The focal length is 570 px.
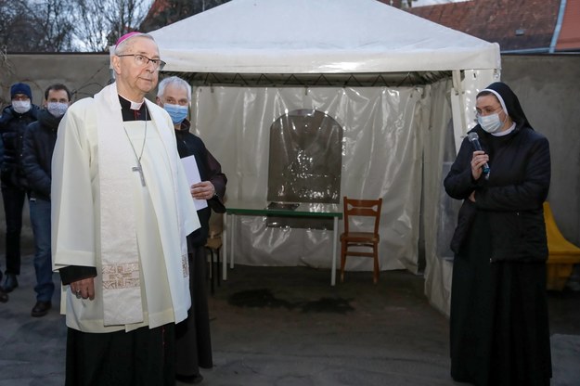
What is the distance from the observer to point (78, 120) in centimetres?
235

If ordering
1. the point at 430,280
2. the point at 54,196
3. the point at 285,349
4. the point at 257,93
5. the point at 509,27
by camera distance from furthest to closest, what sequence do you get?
the point at 509,27 > the point at 257,93 > the point at 430,280 > the point at 285,349 > the point at 54,196

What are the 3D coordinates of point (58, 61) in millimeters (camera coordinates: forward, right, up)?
(7277, -2966, 1685)

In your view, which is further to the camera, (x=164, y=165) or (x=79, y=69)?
(x=79, y=69)

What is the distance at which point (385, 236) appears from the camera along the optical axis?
6.90 m

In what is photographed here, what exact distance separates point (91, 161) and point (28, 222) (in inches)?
225

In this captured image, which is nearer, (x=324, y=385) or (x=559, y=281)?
(x=324, y=385)

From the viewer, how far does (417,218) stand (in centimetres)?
677

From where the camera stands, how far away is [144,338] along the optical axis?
8.11 ft

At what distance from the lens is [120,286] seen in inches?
93.0

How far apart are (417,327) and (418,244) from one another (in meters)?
1.95

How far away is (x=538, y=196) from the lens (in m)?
3.26

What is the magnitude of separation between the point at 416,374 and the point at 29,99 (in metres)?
4.10

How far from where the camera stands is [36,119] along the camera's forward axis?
5.14 metres

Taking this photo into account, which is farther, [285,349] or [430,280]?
[430,280]

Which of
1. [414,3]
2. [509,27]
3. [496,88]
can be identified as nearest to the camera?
[496,88]

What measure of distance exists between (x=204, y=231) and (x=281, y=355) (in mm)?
1292

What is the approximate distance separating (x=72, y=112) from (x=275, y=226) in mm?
4743

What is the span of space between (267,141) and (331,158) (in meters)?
0.81

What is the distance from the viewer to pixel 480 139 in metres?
3.49

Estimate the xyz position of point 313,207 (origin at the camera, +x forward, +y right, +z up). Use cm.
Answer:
(646, 26, -16)

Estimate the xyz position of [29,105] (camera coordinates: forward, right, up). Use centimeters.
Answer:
(522, -240, 81)

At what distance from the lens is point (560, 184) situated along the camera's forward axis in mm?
6688
